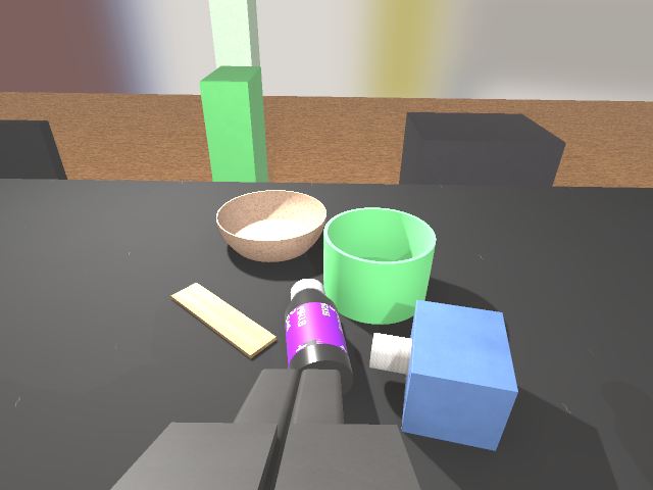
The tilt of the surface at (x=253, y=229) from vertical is 89 degrees.
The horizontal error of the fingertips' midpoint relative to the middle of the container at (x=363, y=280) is 24 centimetres.
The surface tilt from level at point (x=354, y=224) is 90 degrees.
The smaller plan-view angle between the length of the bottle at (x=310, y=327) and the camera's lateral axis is 82 degrees.
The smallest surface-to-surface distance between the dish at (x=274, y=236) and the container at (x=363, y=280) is 3 centimetres.
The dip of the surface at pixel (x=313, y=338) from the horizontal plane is 9 degrees.
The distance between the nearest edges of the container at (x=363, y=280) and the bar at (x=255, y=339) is 6 centimetres.
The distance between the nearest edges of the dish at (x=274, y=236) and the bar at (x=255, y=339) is 5 centimetres.
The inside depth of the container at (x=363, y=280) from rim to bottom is 6 centimetres.
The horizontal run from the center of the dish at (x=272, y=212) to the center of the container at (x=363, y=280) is 14 centimetres.
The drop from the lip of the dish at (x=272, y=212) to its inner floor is 3 centimetres.
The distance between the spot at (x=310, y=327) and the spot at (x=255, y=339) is 7 centimetres.
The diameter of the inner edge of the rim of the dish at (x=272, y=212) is 12 centimetres.
